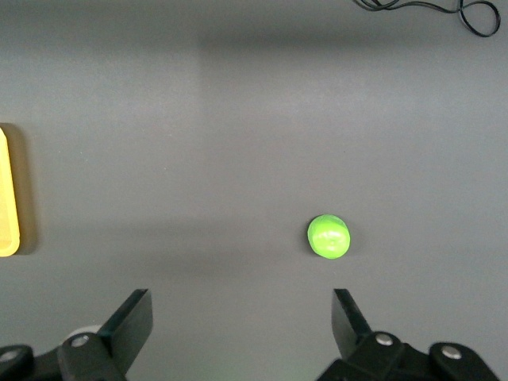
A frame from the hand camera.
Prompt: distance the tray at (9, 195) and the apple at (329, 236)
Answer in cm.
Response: 60.6 cm

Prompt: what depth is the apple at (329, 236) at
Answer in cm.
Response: 53.2 cm

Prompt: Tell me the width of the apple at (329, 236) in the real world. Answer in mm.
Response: 75 mm

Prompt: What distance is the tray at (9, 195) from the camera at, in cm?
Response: 58.3 cm

